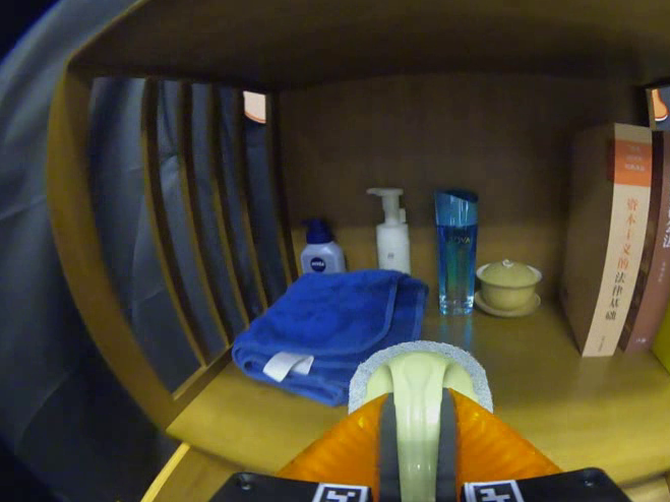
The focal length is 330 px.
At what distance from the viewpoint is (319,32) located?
0.858ft

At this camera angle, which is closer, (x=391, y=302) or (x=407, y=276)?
(x=391, y=302)

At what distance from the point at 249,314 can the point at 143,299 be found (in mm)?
595

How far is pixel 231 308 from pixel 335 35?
0.375m

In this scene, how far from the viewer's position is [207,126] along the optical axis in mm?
350

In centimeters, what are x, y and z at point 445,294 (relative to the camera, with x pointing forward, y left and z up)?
(43.3, -15.0, -6.8)

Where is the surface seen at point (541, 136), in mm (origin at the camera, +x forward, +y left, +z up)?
(372, -274, 190)

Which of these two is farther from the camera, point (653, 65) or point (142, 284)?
point (142, 284)

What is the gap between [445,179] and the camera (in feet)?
1.443

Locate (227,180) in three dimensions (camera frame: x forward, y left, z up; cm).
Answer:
(39.9, 13.9, 10.1)

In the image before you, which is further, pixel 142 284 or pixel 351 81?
pixel 142 284

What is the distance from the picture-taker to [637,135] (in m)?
0.190

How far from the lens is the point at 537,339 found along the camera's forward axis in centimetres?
32.9

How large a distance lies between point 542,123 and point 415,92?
0.614ft

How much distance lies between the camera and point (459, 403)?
117mm

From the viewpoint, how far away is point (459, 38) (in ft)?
0.871

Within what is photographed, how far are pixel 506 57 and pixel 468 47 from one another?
0.059 metres

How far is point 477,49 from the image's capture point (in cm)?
29.2

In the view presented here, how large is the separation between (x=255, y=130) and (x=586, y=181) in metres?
0.447

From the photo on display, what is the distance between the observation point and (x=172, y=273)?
31.3 centimetres

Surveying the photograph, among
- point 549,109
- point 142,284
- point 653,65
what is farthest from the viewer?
point 142,284

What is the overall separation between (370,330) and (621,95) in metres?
0.513

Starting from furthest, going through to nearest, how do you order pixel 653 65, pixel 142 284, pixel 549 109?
pixel 142 284
pixel 549 109
pixel 653 65
